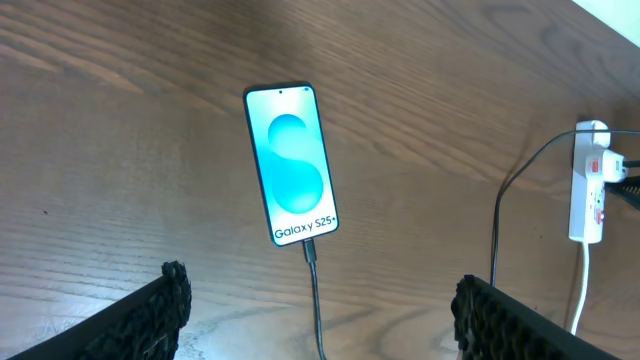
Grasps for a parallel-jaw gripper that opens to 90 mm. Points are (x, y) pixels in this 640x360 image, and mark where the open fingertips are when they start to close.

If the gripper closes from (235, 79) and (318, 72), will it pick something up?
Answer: No

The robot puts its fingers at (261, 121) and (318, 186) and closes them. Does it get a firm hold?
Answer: No

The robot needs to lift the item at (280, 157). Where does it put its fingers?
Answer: [[248, 163], [329, 152]]

